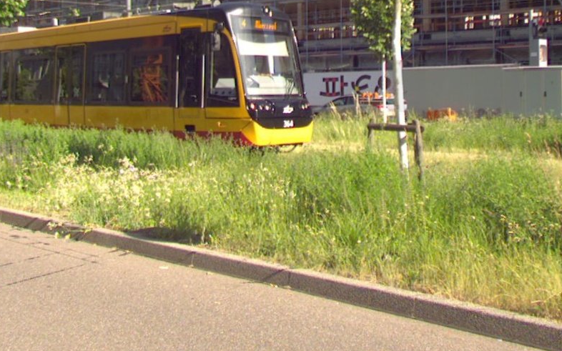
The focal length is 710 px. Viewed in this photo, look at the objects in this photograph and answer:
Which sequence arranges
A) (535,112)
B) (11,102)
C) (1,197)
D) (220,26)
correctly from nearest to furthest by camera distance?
(1,197) < (220,26) < (11,102) < (535,112)

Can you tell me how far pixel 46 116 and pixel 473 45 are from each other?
31.9 meters

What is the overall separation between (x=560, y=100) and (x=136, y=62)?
13872mm

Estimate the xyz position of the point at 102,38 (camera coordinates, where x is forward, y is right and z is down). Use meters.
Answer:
(17.47, -4.46, -3.30)

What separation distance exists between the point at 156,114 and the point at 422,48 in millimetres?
32059

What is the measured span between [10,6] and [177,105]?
4026 mm

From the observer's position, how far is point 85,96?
1823 centimetres

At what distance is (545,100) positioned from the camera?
2403 cm

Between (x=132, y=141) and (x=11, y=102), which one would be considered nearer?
(x=132, y=141)

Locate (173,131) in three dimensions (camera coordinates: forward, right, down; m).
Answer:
(15.86, -2.40, -0.95)

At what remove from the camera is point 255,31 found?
54.1ft

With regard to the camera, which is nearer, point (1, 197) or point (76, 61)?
point (1, 197)

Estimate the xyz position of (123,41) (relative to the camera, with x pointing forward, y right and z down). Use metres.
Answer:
(16.87, -3.82, -3.14)

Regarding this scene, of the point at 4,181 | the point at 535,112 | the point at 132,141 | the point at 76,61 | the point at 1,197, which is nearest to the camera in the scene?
the point at 1,197

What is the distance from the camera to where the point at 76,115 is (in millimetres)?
18364

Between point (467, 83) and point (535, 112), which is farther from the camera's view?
point (467, 83)

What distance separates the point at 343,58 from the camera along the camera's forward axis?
50.3m

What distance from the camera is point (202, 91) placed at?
613 inches

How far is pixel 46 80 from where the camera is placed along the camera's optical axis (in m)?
19.8

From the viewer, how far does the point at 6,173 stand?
9879mm

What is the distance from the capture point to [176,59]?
15.6m

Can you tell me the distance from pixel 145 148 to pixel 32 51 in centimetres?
875

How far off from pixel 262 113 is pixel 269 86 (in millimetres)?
1112
